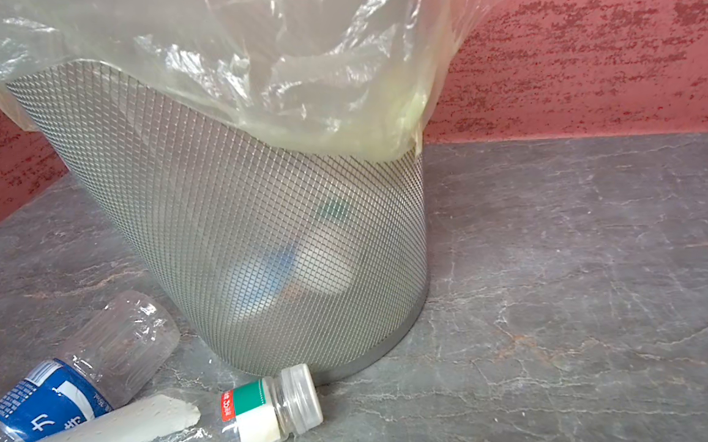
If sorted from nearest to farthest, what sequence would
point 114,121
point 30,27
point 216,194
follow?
point 30,27 < point 114,121 < point 216,194

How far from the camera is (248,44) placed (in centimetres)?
14.8

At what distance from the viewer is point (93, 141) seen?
0.197 meters

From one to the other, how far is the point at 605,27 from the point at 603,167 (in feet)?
0.461

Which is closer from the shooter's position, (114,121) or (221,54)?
(221,54)

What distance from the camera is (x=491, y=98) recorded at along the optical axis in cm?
53.0

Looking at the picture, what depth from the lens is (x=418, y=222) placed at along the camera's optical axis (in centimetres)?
30.7

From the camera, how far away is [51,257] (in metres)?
0.546

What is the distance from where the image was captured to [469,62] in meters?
0.513

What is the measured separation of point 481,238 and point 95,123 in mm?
322

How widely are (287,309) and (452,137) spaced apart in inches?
15.64

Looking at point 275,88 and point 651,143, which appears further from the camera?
point 651,143

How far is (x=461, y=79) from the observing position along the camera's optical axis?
52.8cm

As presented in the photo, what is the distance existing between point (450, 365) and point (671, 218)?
0.248m

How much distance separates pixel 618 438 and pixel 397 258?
17.2 centimetres

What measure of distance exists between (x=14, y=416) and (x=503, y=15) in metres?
0.553

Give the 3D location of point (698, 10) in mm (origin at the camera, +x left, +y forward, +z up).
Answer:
(-350, 417, 198)

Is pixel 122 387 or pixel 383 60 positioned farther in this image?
pixel 122 387

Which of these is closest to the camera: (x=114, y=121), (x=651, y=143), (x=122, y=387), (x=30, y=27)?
(x=30, y=27)

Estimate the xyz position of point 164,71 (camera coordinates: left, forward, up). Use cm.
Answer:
(6.8, 15.6, 5.0)

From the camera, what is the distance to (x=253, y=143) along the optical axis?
0.651 feet

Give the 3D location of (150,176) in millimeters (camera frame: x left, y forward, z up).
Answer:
(96, 204, 19)

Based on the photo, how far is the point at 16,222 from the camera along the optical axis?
0.644 meters
